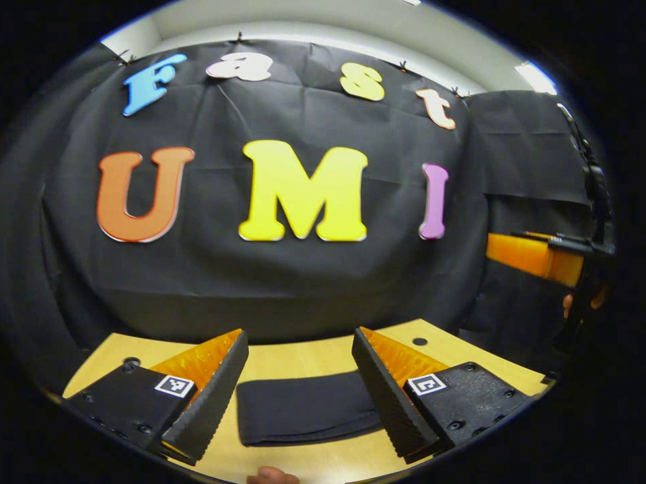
Ranking the jeans at pixel (305, 407) and the wooden table at pixel (291, 359) by depth, the farther comes out as the wooden table.
The camera sees pixel (356, 123) at a depth of fifty-seven centimetres.
The distance from the camera to the black cloth wall at pixel (291, 281) is fifty-five centimetres.
The depth offset of pixel (188, 157) relative to pixel (377, 390) is thirty-four centimetres.
The direct distance between the black cloth wall at pixel (291, 281) and the wooden table at pixel (291, 359) works out to twenty-six centimetres.
Seen from the camera, pixel (299, 197) lies at a depth of fifty-three centimetres.
